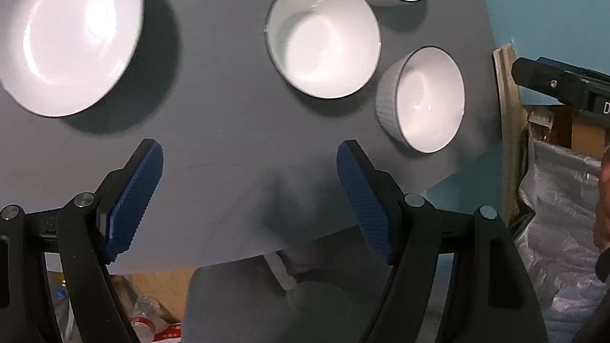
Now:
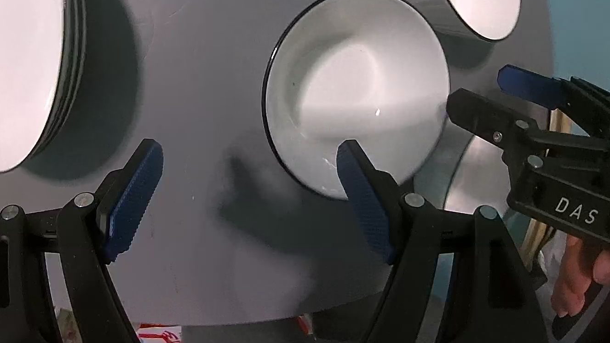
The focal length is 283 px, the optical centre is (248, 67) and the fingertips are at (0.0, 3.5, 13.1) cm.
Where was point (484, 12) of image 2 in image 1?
out of view
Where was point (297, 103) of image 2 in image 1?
[284, 54]
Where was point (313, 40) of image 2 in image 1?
[288, 15]
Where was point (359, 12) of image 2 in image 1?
out of view
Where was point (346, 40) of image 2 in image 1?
[310, 13]
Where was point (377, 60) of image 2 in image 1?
[332, 24]
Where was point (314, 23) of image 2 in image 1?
[286, 4]
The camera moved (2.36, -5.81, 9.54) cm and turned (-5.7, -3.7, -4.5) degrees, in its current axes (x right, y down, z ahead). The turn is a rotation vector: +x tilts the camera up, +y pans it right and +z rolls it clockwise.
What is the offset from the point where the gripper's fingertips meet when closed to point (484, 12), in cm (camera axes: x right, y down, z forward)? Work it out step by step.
In image 1: out of view, so can't triangulate
Depth ≈ 16.4 cm
Right of the camera ≈ 18.8 cm
Down from the camera ≈ -4.4 cm
Offset = (right, down, depth) − fingertips = (18.8, -4.4, 16.4) − (0.0, 3.5, 13.1) = (18.8, -7.9, 3.3) cm
Between the fingers? no
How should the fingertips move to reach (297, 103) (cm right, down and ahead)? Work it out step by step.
In image 1: (284, 54)
Lens distortion: small
Without the rotation = (284, 54) rotated by (5.7, 3.7, 4.5) degrees = (305, 29)
Parallax in y = 29 − 103 = -74 px
Pixels from centre = 29 − 67 = -38 px
Depth = (focal length × move down − pixels from centre × move ahead) ÷ parallax = (283 × (-5.81) − (-38) × 9.54) ÷ (-74) = (-1644.23 − (-362.52)) ÷ (-74) = -1281.71 ÷ (-74) = 17.3 cm
Right of the camera = (x − centre x) × depth ÷ focal length = (297 − 248) × 17.3 ÷ 283 = 3.0 cm
Down from the camera = (y − centre y) × depth ÷ focal length = (103 − 67) × 17.3 ÷ 283 = 2.2 cm
Offset = (right, down, depth) − fingertips = (3.0, 2.2, 17.3) − (0.0, 3.5, 13.1) = (3.0, -1.3, 4.2) cm
Between the fingers? no
